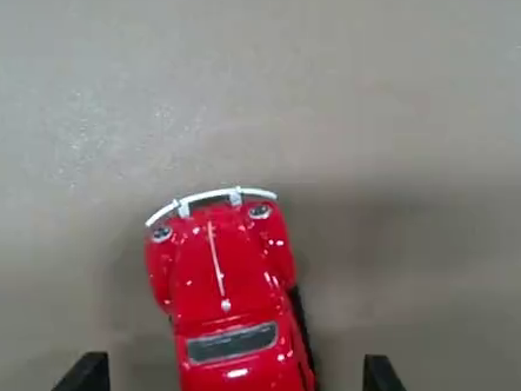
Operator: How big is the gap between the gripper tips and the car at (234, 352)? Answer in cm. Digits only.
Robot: 3.4
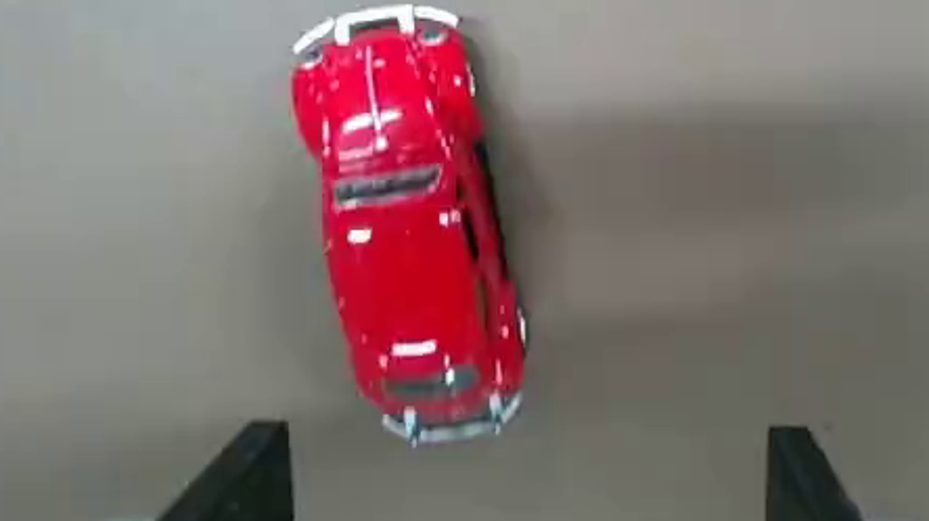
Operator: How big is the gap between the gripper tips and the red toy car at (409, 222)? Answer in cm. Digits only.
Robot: 6.4
